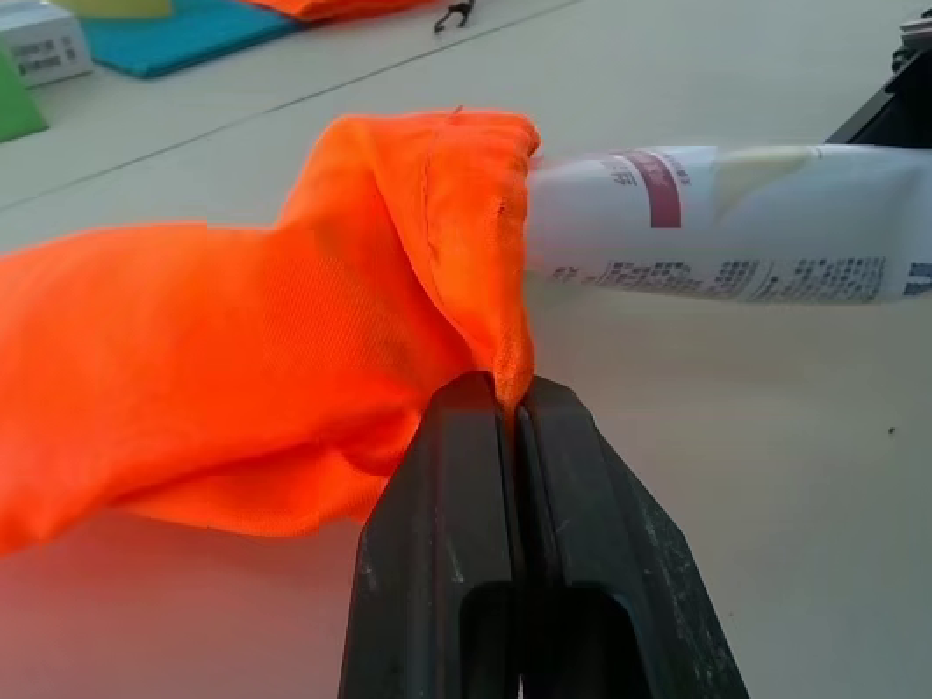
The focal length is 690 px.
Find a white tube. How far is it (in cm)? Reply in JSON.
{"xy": [820, 222], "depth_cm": 14.2}
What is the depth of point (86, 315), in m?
0.136
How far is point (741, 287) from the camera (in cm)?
14.5
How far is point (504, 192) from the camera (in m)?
0.107
